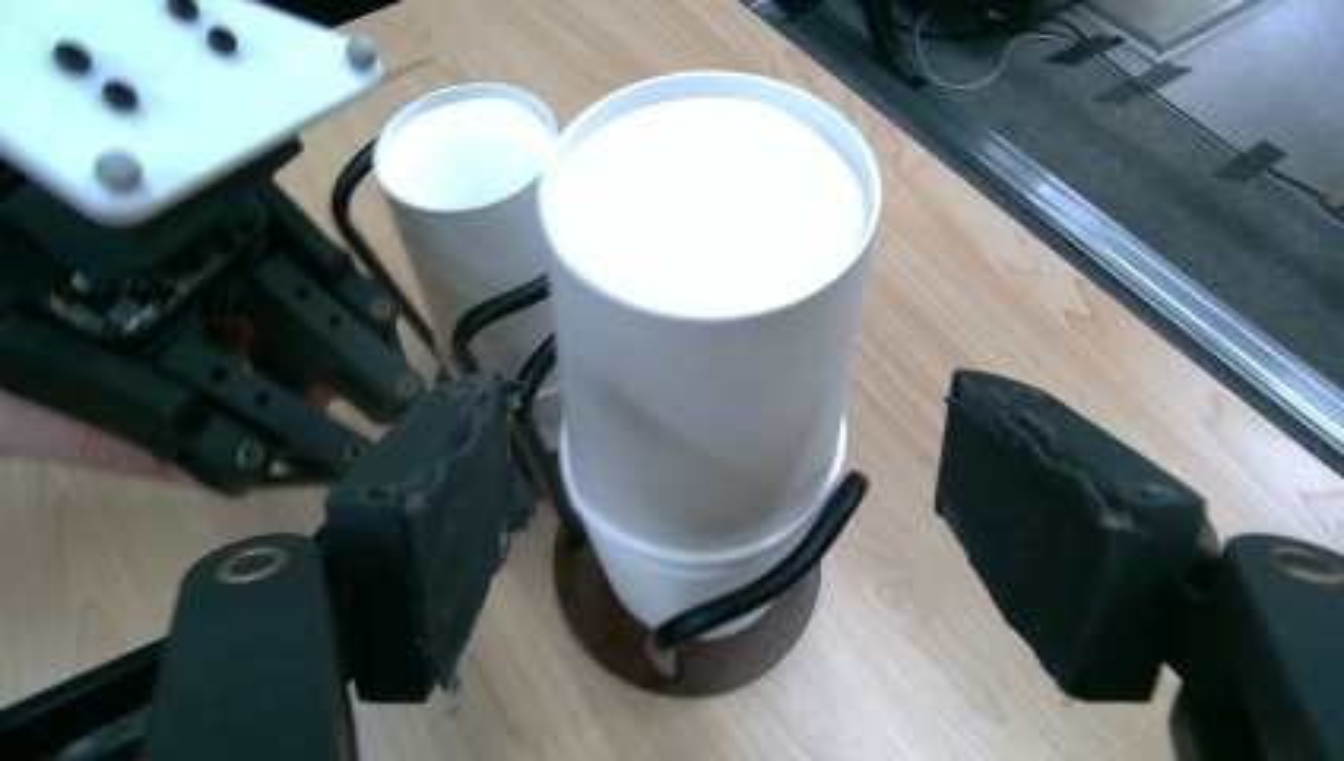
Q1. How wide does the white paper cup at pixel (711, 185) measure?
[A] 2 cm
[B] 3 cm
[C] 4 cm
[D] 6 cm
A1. [D] 6 cm

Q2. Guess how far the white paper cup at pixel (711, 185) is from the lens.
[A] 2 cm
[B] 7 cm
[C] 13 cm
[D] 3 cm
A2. [C] 13 cm

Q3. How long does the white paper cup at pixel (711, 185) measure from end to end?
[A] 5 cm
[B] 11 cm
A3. [B] 11 cm

